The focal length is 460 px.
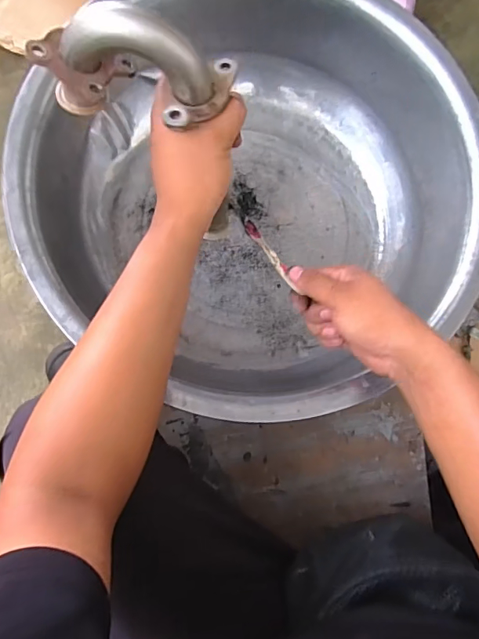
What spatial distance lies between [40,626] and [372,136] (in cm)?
62.2

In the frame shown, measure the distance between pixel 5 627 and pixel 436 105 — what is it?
0.615 metres

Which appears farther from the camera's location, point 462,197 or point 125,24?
point 462,197

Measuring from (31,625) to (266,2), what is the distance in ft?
2.092

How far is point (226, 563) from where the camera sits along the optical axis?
397 mm

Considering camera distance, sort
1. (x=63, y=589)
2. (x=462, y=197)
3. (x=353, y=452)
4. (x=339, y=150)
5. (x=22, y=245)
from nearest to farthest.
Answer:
(x=63, y=589) → (x=22, y=245) → (x=462, y=197) → (x=353, y=452) → (x=339, y=150)

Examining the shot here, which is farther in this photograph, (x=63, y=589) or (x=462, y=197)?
(x=462, y=197)

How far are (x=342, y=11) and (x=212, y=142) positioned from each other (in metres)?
0.307

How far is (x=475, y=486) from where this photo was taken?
1.099 feet

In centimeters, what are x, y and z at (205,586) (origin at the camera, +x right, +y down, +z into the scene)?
(-2.9, 23.0, 38.3)

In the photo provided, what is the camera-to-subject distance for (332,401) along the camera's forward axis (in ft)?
1.483

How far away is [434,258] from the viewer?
556mm

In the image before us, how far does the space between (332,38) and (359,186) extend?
18.1 centimetres

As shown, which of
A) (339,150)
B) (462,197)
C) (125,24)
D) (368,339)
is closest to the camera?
(125,24)

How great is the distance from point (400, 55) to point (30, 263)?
0.475 metres

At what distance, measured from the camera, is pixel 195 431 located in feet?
1.867

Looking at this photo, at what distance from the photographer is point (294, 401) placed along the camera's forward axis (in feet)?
1.480

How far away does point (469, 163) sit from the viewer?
522mm

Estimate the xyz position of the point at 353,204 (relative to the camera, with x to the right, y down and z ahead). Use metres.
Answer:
(0.158, -0.159, 0.642)

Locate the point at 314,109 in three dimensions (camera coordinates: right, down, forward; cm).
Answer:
(10.3, -28.8, 64.1)

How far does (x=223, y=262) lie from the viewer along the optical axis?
0.614m

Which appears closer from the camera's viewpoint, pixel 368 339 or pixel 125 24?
pixel 125 24

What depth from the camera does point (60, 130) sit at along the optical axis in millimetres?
547
